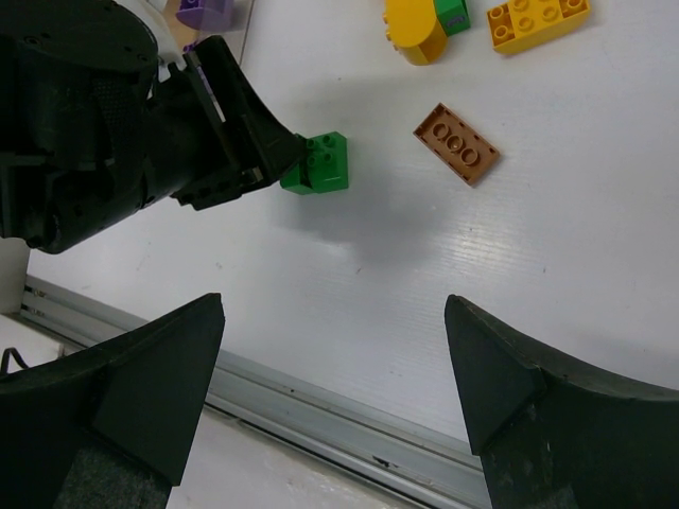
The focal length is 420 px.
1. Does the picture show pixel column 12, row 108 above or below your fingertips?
In the picture, pixel column 12, row 108 is above the fingertips.
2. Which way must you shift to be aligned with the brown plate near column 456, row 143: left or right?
right
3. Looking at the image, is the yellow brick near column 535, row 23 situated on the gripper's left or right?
Going by the photo, right.
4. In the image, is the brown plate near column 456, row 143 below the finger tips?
No.
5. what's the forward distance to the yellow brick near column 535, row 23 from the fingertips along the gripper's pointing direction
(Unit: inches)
Estimated 9.0 inches.
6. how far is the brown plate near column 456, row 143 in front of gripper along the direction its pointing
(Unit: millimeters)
It's 190 millimeters.
